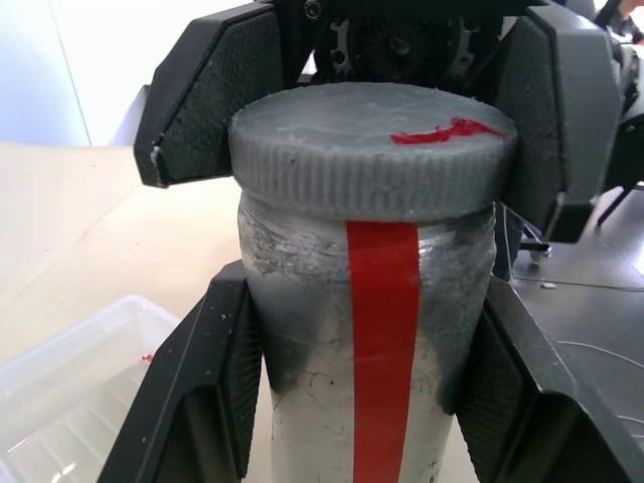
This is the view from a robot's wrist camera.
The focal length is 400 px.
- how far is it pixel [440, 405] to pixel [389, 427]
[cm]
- Roughly 1.0cm in a straight line.
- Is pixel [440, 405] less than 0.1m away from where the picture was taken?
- yep
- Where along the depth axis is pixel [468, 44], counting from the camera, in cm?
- The depth is 10.1cm.
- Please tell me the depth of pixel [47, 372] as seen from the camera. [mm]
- It's about 205mm away.
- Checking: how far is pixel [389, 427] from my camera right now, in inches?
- Somewhere near 2.8in.
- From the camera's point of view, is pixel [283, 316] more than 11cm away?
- nope
